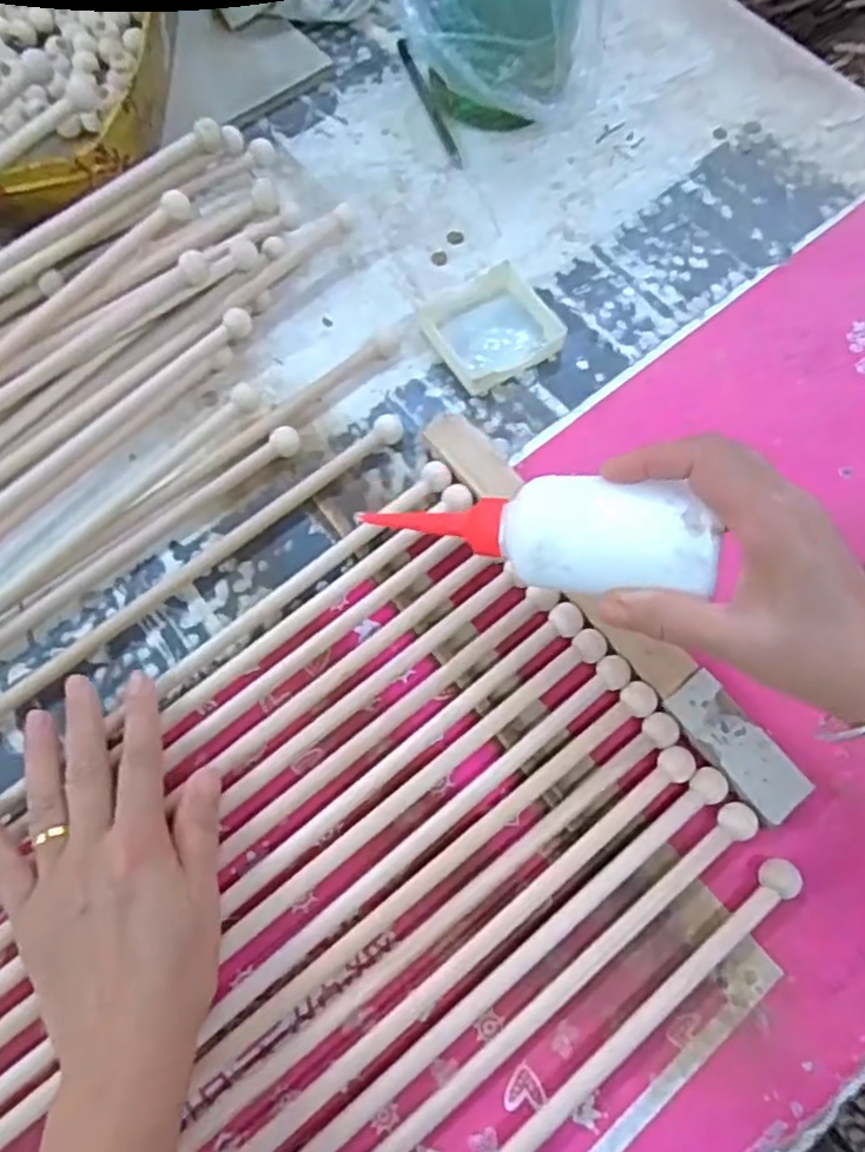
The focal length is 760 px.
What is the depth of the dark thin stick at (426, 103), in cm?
58.7
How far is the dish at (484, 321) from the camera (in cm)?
50.9
